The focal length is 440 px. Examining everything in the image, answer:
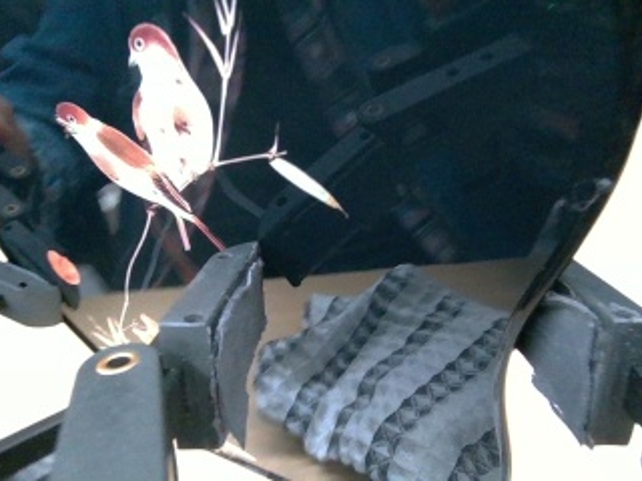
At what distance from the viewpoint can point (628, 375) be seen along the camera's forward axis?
0.066 m

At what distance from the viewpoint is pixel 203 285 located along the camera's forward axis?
0.274ft

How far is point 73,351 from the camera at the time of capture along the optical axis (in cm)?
30.2

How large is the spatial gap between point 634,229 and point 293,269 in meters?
0.274

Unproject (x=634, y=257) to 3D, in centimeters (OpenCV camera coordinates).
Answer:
(19.3, 1.0, 25.5)

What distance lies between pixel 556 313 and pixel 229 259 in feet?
0.210

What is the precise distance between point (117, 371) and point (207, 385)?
14 millimetres

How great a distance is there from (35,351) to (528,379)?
0.317 meters

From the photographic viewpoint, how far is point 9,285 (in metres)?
0.177

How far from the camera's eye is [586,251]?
0.876 ft

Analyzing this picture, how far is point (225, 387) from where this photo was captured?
7.4 cm

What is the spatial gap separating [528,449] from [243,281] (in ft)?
0.582

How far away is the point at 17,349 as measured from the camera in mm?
315

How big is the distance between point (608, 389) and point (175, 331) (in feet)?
0.230

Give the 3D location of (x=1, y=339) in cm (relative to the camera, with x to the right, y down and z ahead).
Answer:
(-23.0, 7.2, 32.6)

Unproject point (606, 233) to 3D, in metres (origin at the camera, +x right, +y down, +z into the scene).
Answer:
(0.187, -0.005, 0.274)

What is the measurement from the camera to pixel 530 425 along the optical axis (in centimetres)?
20.1

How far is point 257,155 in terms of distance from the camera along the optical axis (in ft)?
0.285
